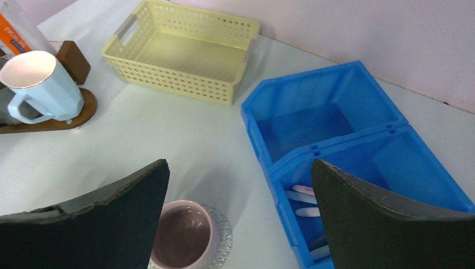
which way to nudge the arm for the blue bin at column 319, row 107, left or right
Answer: right
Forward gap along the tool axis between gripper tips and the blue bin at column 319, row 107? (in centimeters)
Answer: 30.1 centimeters
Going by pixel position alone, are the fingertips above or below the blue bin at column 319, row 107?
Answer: below
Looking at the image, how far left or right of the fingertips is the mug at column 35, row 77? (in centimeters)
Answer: left by 34.3 centimeters
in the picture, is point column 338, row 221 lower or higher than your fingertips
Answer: lower
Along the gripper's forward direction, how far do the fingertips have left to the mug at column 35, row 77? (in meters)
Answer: 0.249 meters
